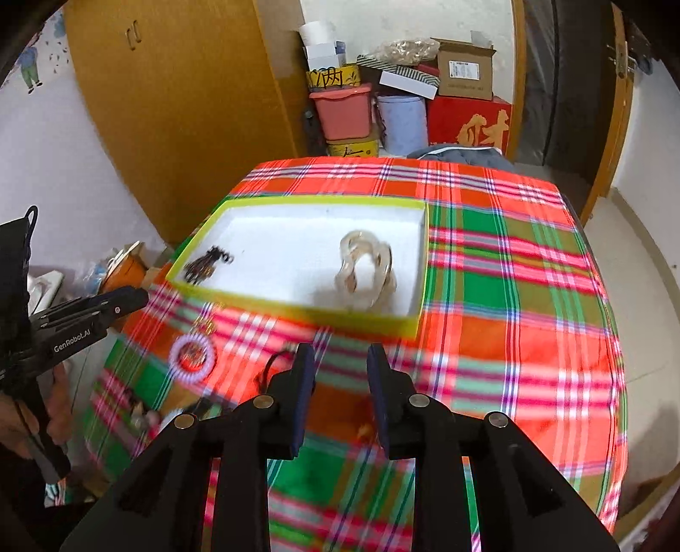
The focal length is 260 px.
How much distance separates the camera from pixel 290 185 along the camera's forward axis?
40.6 cm

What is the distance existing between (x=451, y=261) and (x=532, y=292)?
0.093 m

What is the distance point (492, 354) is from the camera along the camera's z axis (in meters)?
0.185

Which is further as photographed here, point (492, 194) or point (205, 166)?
point (205, 166)

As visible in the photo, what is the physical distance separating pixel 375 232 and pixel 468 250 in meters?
0.107

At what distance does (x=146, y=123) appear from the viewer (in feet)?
2.019

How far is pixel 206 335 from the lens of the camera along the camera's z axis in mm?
243

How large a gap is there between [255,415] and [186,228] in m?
1.205

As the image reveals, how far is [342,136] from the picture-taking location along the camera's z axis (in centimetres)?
91.2

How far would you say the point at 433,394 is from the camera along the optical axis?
17.5cm

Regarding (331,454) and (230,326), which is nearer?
(331,454)

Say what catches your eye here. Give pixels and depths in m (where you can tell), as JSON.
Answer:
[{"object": "lilac ring pendant", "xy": [192, 356]}, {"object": "doorway", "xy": [572, 83]}, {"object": "table", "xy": [532, 298], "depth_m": 0.208}, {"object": "shallow yellow-green box", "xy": [297, 308], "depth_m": 0.218}]

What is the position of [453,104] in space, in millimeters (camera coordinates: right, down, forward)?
(461, -703, 835)

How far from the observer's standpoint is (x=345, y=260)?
0.235 meters

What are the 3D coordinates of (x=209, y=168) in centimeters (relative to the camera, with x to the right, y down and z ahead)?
(-45.3, -37.9, 78.6)

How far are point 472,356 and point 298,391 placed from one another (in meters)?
0.163

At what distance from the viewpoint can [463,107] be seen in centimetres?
83.6

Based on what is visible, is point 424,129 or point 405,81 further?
point 424,129
